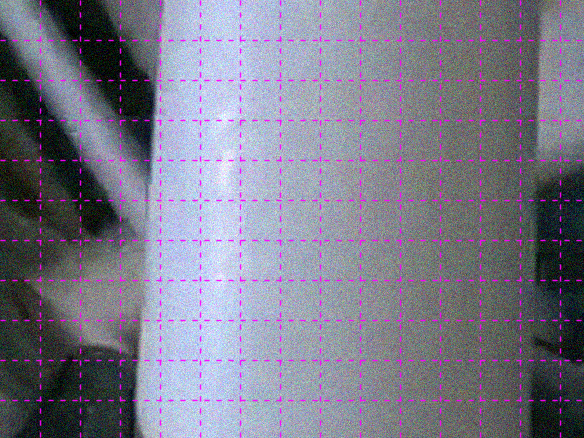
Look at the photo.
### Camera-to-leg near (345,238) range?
0.079 m

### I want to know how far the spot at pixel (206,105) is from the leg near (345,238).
0.020 m

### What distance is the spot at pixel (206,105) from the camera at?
0.085 m

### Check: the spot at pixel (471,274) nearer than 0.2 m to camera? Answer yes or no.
yes

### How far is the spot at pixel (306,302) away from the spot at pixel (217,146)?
0.018 m

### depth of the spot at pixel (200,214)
0.083 m

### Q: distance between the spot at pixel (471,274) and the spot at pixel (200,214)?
0.027 m

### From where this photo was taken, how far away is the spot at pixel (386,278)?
0.078 m

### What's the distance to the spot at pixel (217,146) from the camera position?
0.084 m

